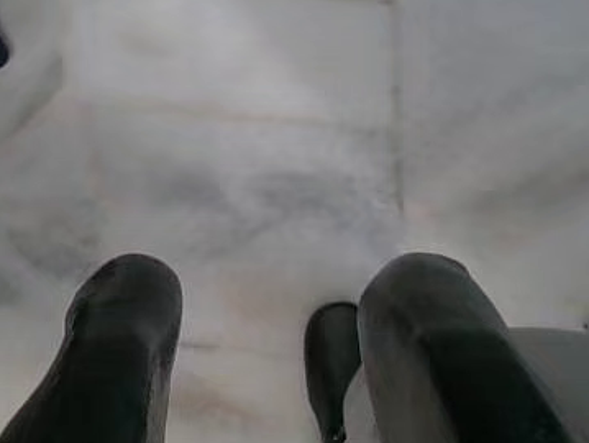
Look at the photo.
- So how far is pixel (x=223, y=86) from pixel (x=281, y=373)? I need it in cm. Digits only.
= 27
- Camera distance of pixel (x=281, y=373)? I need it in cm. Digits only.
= 61
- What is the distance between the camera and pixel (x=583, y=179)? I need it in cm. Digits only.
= 63
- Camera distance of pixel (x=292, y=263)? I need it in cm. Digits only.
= 61
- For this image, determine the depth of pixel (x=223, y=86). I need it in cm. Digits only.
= 60
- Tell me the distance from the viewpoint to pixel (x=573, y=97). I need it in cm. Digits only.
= 63
